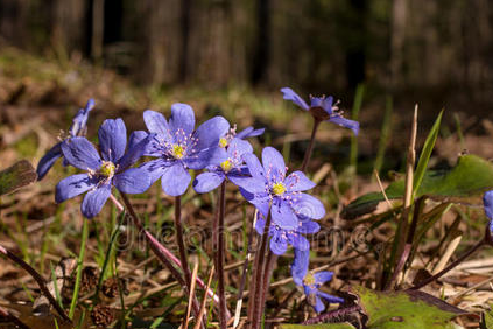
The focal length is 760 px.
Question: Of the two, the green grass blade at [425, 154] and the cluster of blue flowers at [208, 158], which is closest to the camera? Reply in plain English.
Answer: I'd say the cluster of blue flowers.

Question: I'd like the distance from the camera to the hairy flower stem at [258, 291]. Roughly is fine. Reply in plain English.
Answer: Estimated at 25 centimeters.

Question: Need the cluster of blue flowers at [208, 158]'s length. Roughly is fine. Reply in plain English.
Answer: 8 centimeters or so.

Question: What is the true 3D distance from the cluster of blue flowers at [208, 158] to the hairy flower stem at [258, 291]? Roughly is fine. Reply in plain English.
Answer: I get 5 centimeters.

